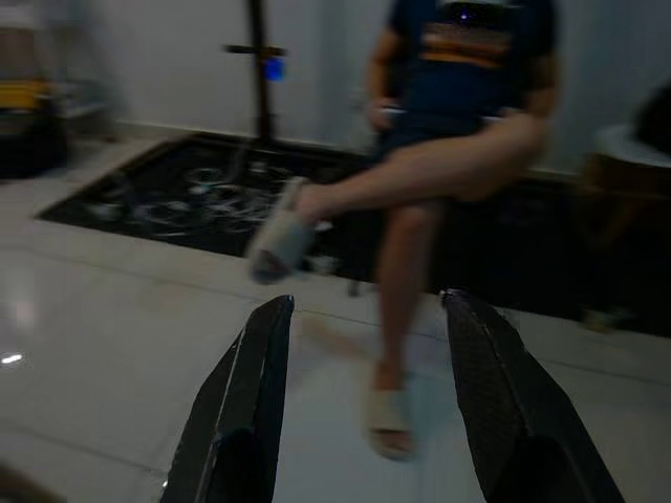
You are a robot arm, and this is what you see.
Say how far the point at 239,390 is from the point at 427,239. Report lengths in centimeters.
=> About 79.5 centimeters.
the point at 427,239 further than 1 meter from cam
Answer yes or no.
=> No.
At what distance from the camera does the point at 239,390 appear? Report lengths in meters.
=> About 0.074 meters.
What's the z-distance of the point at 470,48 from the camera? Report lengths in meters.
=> About 0.989 meters.
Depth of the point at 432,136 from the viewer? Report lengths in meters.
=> About 0.961 meters.
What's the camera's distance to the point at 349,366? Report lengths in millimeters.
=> About 1053 millimeters.
